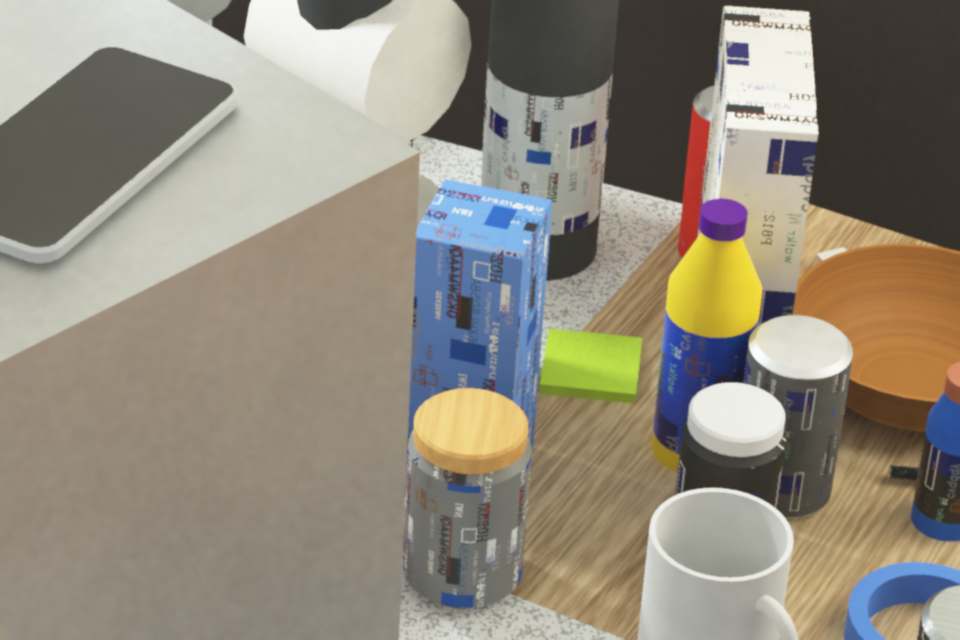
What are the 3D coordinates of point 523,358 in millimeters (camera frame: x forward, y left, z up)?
(1819, -27, -24)

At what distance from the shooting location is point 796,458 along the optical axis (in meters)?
1.84

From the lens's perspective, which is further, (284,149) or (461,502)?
(461,502)

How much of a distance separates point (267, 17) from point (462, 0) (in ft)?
1.85

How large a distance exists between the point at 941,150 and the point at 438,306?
76.6cm

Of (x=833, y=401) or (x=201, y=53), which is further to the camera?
(x=833, y=401)

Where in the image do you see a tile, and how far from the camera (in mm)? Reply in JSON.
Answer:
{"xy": [591, 365], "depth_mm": 1984}

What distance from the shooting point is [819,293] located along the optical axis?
200.8cm

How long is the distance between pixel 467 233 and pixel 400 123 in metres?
0.23

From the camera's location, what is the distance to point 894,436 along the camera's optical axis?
194.9cm

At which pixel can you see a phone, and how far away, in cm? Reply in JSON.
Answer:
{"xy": [97, 145], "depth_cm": 126.9}

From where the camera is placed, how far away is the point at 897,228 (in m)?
2.48

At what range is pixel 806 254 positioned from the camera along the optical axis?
6.961 feet

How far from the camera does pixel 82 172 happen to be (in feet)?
4.10

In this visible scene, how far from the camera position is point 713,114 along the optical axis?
6.499 feet

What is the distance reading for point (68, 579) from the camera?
124.5cm

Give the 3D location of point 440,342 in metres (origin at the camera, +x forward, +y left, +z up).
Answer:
(1.804, 0.025, -0.014)

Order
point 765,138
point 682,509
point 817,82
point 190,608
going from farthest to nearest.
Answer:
point 817,82 → point 765,138 → point 682,509 → point 190,608

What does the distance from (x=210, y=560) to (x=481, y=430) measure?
43.9cm
